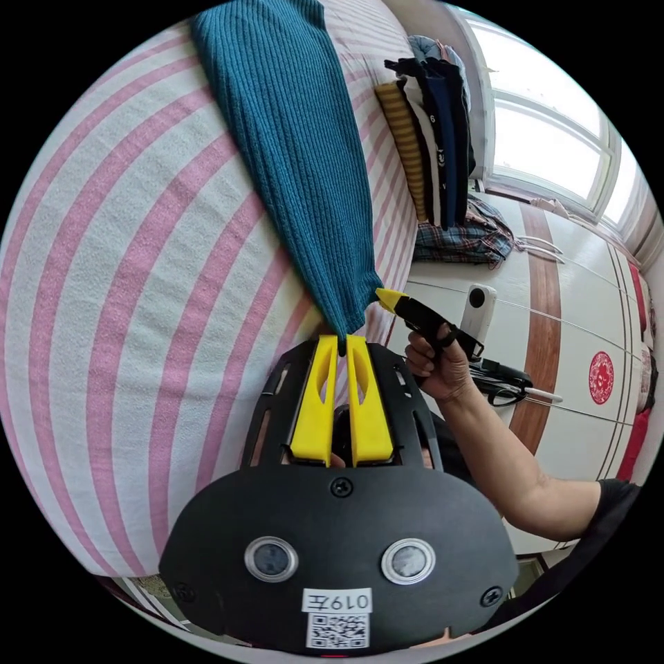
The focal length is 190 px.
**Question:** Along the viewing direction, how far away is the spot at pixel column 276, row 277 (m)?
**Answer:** Approximately 0.12 m.

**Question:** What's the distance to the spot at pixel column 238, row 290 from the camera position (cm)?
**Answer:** Its depth is about 9 cm.

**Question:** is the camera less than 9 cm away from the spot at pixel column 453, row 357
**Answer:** No

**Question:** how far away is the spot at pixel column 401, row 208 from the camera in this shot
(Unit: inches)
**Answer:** Estimated at 11 in.

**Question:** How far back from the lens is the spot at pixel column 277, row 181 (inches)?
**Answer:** It's roughly 3 in from the lens.

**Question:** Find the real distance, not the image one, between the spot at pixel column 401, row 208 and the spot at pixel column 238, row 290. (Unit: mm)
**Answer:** About 327 mm.

